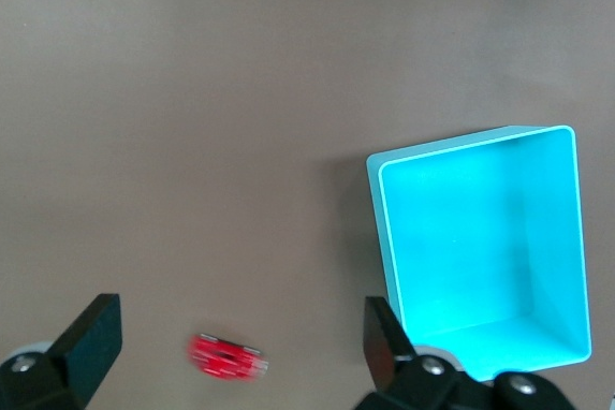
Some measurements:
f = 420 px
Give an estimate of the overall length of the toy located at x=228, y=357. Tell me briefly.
around 0.128 meters

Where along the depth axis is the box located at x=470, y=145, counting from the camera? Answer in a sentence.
I'd say 0.503 meters.

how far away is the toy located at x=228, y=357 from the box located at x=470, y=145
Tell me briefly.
0.470 meters

